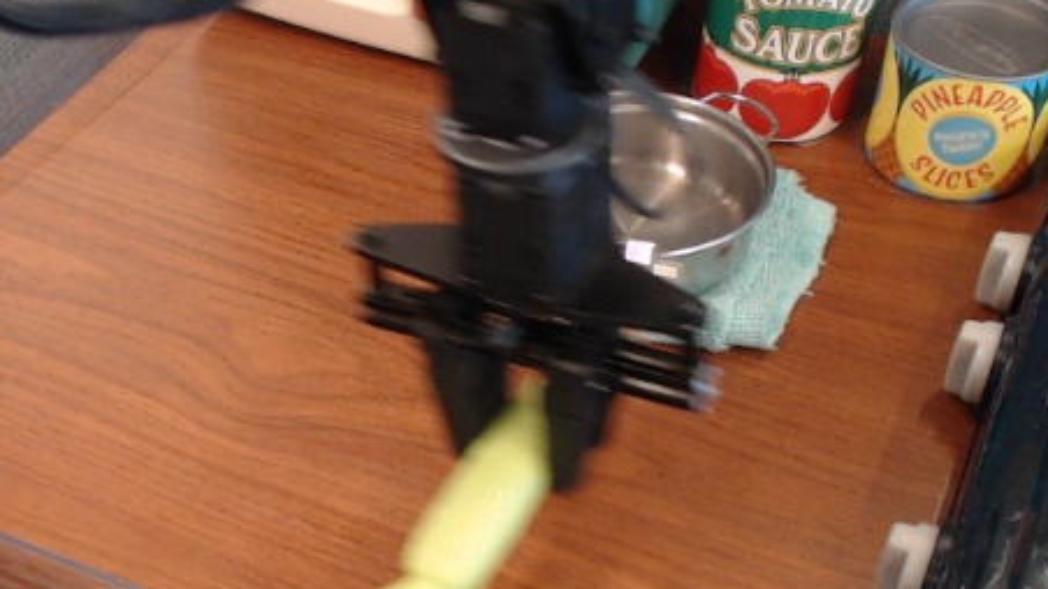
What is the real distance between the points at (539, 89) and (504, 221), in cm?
4.0
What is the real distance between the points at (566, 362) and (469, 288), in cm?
3.2
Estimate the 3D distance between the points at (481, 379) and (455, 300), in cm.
2.9
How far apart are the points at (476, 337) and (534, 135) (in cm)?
7.5
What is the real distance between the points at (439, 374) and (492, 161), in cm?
7.9
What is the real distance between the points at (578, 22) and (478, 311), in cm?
10.3
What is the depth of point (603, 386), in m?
0.381
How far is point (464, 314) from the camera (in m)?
0.392
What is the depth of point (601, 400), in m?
0.382
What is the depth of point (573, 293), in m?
0.368
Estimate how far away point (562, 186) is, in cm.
35.1
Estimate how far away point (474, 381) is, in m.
0.398
